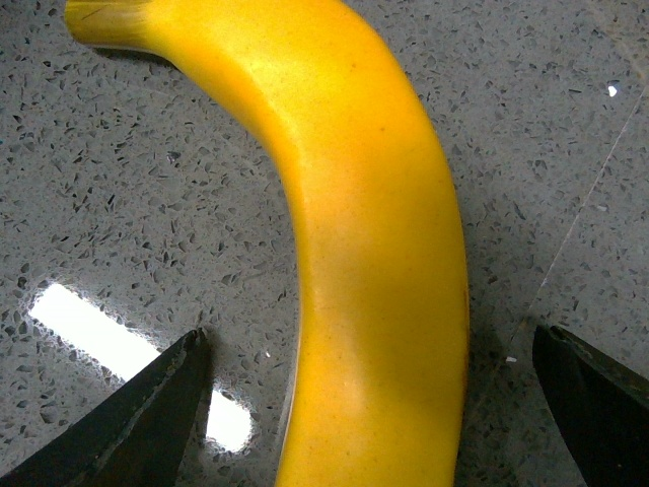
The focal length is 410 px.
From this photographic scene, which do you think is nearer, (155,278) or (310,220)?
(310,220)

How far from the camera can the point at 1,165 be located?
0.366 feet

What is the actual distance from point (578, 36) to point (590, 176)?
1.98 inches

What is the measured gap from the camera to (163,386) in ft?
0.257

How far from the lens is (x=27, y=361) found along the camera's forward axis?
103 mm

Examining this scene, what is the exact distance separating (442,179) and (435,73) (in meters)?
0.064

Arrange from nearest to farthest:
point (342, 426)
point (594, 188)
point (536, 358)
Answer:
point (342, 426) < point (536, 358) < point (594, 188)

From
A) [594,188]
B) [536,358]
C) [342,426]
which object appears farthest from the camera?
[594,188]

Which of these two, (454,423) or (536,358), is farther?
(536,358)

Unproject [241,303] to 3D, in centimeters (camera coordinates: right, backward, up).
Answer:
(-2.3, -11.1, -1.5)

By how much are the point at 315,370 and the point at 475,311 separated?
61 millimetres

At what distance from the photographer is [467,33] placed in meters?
0.133

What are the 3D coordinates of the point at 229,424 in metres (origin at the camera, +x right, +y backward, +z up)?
(-0.025, -0.104, -0.046)

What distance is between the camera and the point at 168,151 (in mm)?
116

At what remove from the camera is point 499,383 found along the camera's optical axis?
0.372 feet

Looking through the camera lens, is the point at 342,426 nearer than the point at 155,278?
Yes

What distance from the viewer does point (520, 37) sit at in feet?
0.442

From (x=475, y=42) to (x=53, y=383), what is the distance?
0.527 ft

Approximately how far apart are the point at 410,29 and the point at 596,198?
81mm

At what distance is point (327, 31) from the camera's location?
8.6cm

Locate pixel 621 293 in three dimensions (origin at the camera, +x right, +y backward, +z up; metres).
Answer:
(0.090, -0.121, -0.014)

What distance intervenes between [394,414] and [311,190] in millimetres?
45

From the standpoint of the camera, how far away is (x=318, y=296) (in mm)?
78
